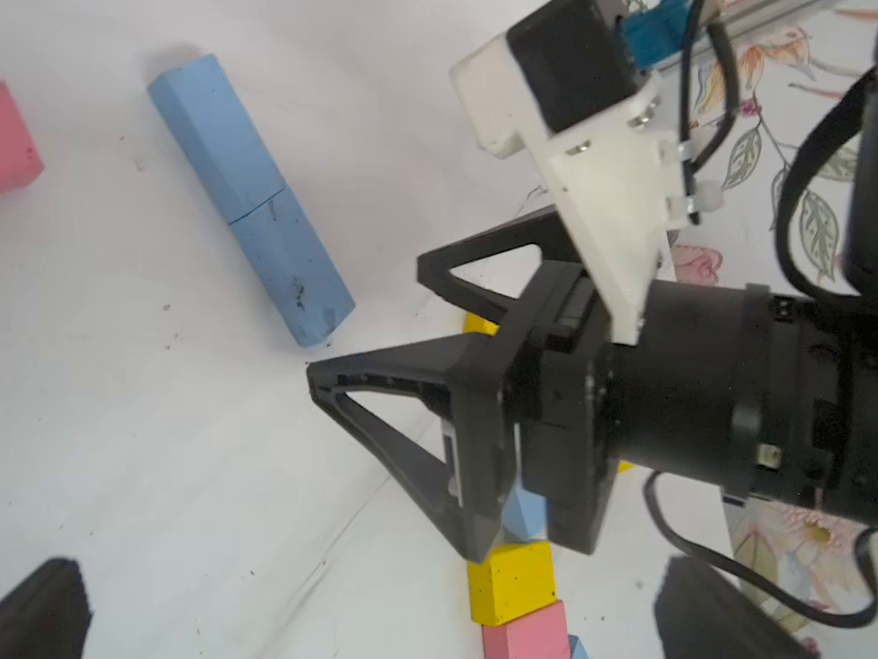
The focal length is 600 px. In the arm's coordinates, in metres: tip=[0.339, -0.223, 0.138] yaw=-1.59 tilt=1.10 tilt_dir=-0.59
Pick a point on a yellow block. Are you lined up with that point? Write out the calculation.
Yellow block: at (511, 586)
Going straight down, the gripper lands at: (53, 553)
Offset right in the image ≈ 0.221 m
Offset up in the image ≈ -0.024 m
Image right, in the arm's axes = (cos(yaw), sin(yaw)) = (cos(-1.59), sin(-1.59)) = (-0.019, -1.000)
Image up, in the arm's axes = (-sin(yaw), cos(yaw)) = (1.000, -0.019)
Move = offset right × image right + offset up × image up = 0.221 × (-0.019, -1.000) + (-0.024) × (1.000, -0.019) = (-0.028, -0.221) m
Target = tip + move = (0.339, -0.223) + (-0.028, -0.221) = (0.311, -0.444) m
Length of the move = √((-0.028)² + (-0.221)²) = 0.223 m
Lined up (within 0.02 m)? 0.223 ≥ 0.02, so no
